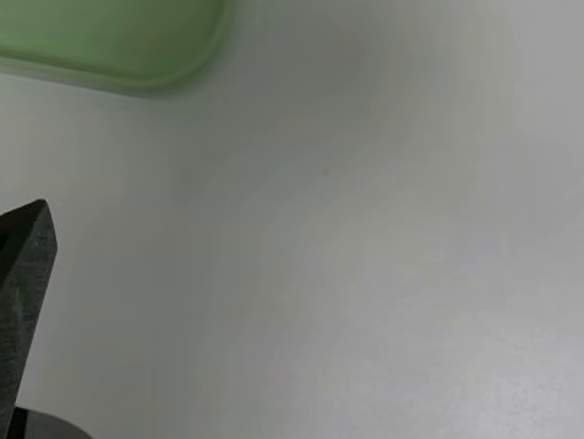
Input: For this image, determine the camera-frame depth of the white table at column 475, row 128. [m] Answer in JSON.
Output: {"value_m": 0.315}
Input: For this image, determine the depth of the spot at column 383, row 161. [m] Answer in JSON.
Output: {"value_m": 0.319}
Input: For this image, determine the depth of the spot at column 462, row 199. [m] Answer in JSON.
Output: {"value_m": 0.317}
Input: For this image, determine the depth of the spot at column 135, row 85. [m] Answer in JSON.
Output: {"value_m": 0.325}
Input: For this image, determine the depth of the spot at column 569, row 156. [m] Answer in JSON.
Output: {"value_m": 0.311}
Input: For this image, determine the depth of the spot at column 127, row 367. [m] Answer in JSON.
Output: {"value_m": 0.335}
